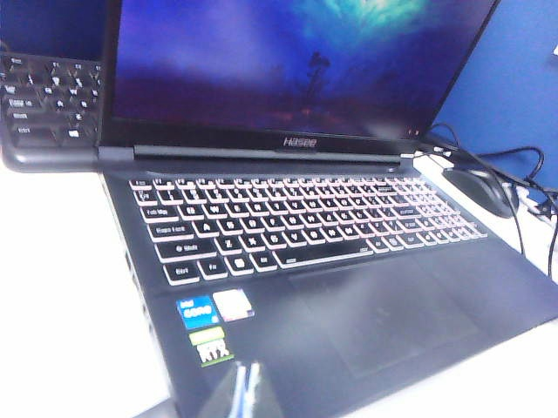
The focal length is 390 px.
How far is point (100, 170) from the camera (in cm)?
29.6
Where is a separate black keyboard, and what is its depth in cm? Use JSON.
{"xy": [48, 96], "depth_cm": 33.3}
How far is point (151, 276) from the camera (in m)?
0.227
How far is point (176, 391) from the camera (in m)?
0.177
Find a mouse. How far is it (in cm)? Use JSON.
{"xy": [477, 186], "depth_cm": 50.5}
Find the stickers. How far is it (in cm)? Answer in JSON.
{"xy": [209, 318], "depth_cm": 21.5}
